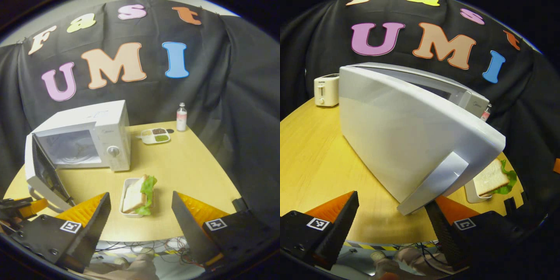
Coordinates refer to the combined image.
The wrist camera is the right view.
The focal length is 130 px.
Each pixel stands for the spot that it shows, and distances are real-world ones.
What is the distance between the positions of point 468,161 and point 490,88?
850 millimetres

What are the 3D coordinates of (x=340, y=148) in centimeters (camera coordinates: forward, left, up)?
(31.0, 23.0, -2.8)

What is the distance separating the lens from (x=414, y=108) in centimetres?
11.9

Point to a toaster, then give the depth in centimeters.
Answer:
[326,90], 39.1 centimeters

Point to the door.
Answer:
(411,136)

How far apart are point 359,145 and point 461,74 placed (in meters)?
0.72

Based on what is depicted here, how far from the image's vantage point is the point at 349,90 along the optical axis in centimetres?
19.7

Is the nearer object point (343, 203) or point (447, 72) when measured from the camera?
point (343, 203)

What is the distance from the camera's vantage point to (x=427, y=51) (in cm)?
52.5

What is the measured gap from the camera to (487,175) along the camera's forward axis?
341 millimetres

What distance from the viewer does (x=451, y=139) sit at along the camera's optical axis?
0.11 metres

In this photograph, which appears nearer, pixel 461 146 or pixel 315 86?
pixel 461 146

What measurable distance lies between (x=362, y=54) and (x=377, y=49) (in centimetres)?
10.1

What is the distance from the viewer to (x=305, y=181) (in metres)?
0.18

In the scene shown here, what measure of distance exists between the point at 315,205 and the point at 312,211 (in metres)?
0.17

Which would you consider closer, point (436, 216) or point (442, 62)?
point (436, 216)

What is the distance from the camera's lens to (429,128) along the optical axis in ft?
0.38

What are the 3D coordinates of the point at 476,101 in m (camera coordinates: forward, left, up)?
(0.317, -0.168, 0.122)

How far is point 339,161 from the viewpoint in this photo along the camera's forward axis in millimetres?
274
